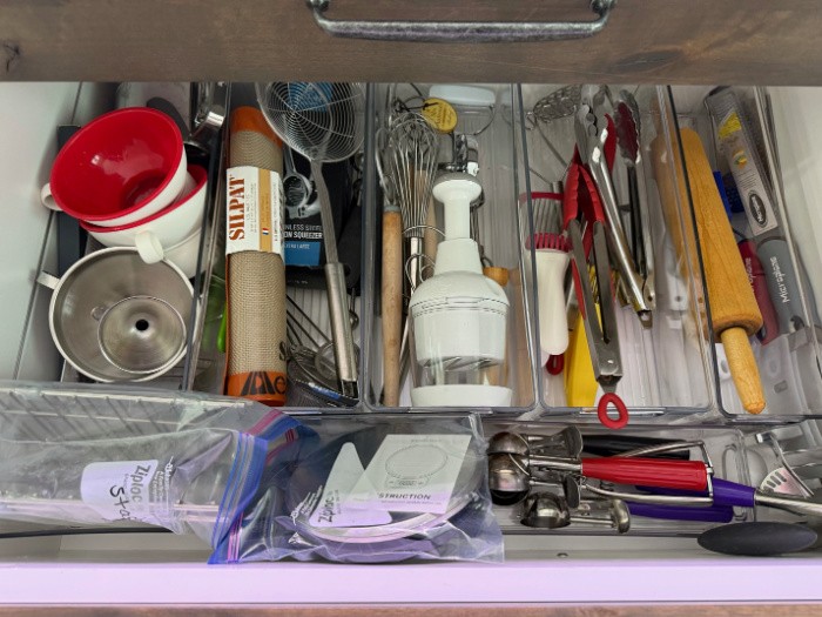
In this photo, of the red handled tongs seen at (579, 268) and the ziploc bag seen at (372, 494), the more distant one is the red handled tongs.
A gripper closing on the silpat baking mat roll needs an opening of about 5.5 cm.
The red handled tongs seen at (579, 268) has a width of 3.5 cm.
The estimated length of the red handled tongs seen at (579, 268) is 27.2 cm.
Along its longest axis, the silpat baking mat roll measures 28.8 cm.
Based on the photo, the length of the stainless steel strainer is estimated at 34.5 cm.
